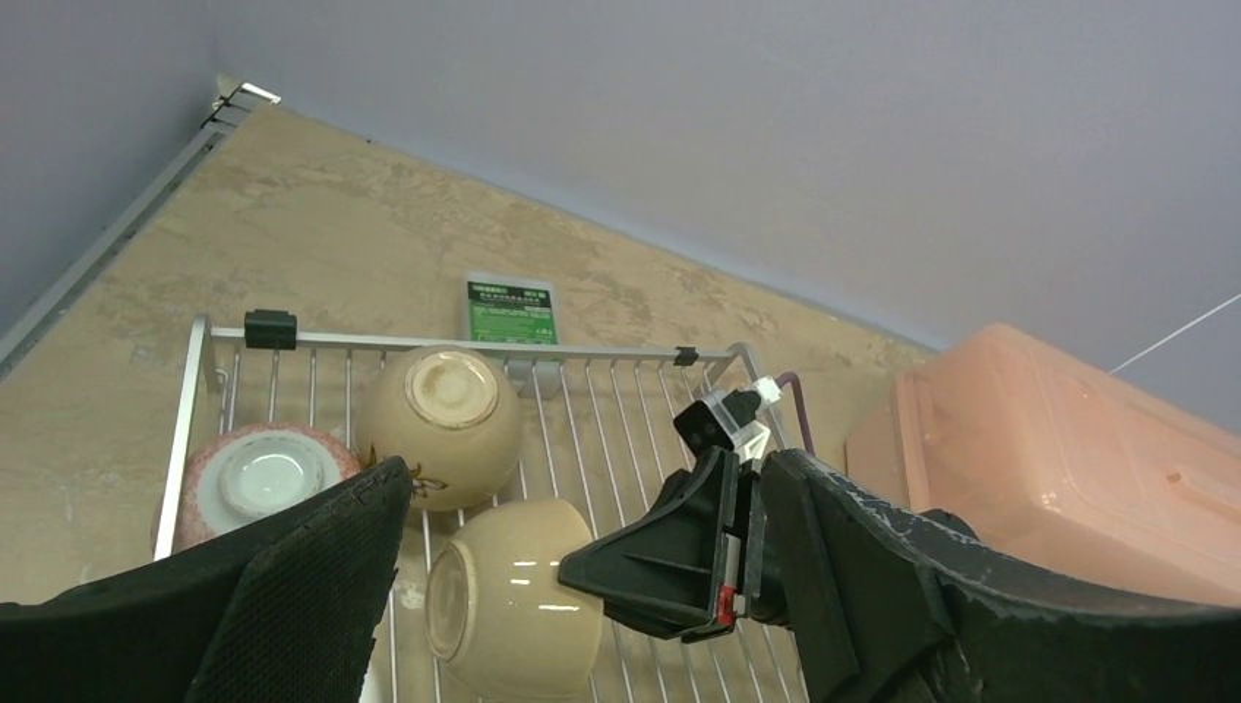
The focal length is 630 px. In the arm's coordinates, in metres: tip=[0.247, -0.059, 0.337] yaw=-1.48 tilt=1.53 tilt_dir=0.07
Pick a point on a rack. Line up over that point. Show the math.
Rack: pixel (600, 453)
Spot straight below the gripper: below the picture
Error right in the picture ≈ 0.117 m
Error up in the picture ≈ 0.210 m
Picture right, in the arm's axes = (cos(yaw), sin(yaw)) = (cos(-1.48), sin(-1.48)) = (0.091, -0.996)
Picture up, in the arm's axes = (-sin(yaw), cos(yaw)) = (0.996, 0.091)
Move = error right · picture right + error up · picture up = 0.117 · (0.091, -0.996) + 0.210 · (0.996, 0.091) = (0.220, -0.097) m
Goal = tip + move = (0.247, -0.059) + (0.220, -0.097) = (0.467, -0.156) m
Length of the move = √(0.220² + (-0.097)²) = 0.240 m
Lined up before the move (within 0.02 m)? 0.240 ≥ 0.02, so no
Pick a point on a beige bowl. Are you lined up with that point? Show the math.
Beige bowl: pixel (514, 626)
Spot straight below the gripper: below the picture
Error right in the picture ≈ 0.027 m
Error up in the picture ≈ 0.019 m
Picture right, in the arm's axes = (cos(yaw), sin(yaw)) = (cos(-1.48), sin(-1.48)) = (0.091, -0.996)
Picture up, in the arm's axes = (-sin(yaw), cos(yaw)) = (0.996, 0.091)
Move = error right · picture right + error up · picture up = 0.027 · (0.091, -0.996) + 0.019 · (0.996, 0.091) = (0.021, -0.025) m
Goal = tip + move = (0.247, -0.059) + (0.021, -0.025) = (0.268, -0.084) m
Length of the move = √(0.021² + (-0.025)²) = 0.033 m
Lined up (within 0.02 m)? 0.033 ≥ 0.02, so no
